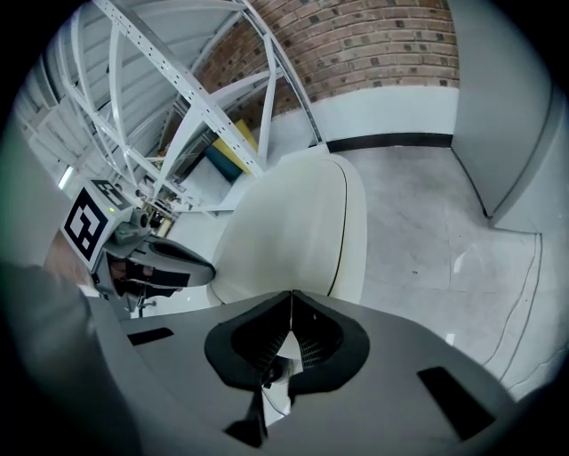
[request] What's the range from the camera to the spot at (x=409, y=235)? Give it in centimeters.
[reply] 40.3 centimeters
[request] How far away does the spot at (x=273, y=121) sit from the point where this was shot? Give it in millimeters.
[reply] 801 millimeters
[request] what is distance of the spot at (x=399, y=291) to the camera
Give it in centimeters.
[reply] 34.2 centimeters
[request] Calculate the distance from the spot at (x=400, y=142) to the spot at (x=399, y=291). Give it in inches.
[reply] 32.1 inches
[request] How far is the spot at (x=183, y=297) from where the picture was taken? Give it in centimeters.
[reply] 93.4 centimeters
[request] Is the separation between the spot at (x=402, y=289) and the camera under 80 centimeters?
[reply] Yes
